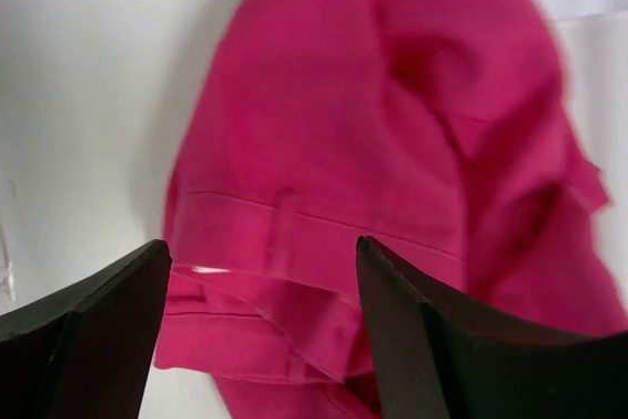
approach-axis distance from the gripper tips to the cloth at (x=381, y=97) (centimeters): 11.5
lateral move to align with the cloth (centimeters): 6.4 right
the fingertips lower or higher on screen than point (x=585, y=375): higher
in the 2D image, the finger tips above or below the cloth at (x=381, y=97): below
